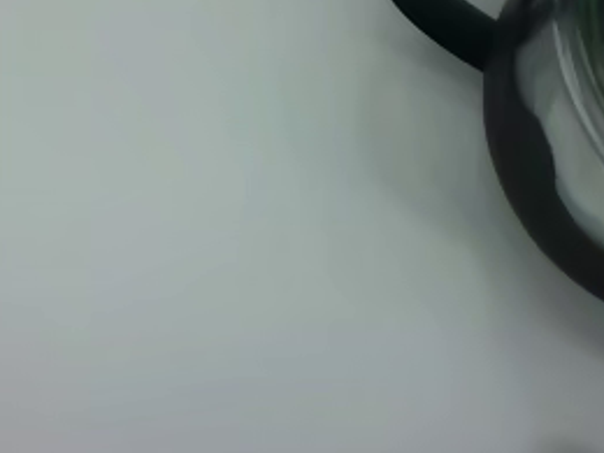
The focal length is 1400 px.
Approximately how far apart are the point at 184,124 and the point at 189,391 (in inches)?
1.73

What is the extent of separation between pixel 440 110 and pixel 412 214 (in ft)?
0.066

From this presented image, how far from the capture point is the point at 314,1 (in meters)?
0.243

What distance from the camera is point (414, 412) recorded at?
0.226 metres

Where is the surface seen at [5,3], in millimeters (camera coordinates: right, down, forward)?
(-49, -37, 228)

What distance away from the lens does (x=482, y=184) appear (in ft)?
0.789

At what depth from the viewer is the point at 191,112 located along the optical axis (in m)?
0.231

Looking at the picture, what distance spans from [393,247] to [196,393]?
42 mm

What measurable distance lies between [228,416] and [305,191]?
39mm

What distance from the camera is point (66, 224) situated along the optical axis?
0.220 meters

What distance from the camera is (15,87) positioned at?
0.224 meters

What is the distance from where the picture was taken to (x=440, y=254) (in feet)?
0.771

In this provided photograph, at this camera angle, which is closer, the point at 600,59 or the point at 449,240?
the point at 600,59

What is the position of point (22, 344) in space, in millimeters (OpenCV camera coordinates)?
(-42, 18, 213)

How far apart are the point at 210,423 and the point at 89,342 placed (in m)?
0.022

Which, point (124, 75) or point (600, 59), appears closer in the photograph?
point (600, 59)

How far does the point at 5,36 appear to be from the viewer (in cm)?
22.6

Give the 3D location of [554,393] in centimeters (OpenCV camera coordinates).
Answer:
(4.1, 2.7, 23.3)

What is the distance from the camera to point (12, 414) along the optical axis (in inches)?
8.25

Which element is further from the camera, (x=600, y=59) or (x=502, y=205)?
(x=502, y=205)
